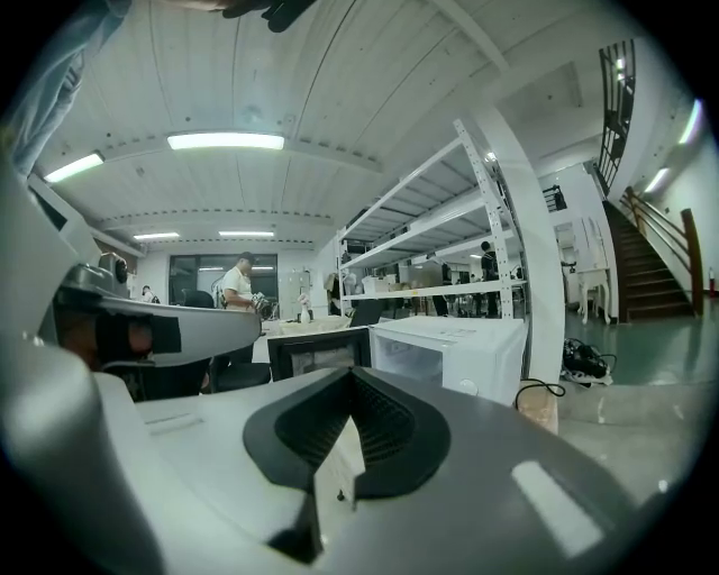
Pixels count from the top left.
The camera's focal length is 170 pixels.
**Could you work out the distance between the microwave seen at (449, 353) and the spot at pixel (243, 321)? Give it in feet. Number only.**
1.2

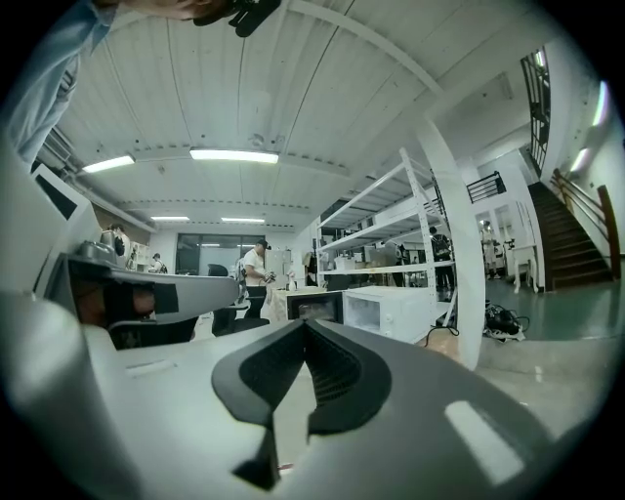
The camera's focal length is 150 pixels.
**Could you work out the distance between the spot at pixel (299, 147) and the spot at pixel (279, 301)? Give it in feet. Number only.**
7.3

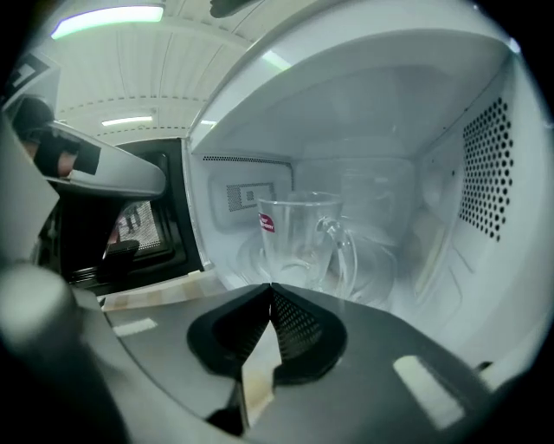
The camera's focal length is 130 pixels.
**Could you work out the distance between the spot at pixel (389, 199) and the spot at pixel (227, 151)? Give it in feet. Number only.**
1.0

